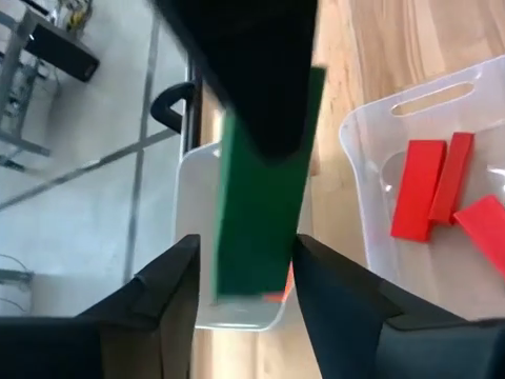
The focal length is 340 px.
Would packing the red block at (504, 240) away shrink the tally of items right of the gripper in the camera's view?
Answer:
Yes.
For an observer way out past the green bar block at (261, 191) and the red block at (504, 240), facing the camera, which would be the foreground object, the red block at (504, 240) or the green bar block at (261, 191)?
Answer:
The red block.
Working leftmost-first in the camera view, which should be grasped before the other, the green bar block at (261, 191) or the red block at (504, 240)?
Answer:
The green bar block.
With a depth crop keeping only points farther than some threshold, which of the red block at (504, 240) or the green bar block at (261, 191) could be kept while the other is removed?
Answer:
The red block.
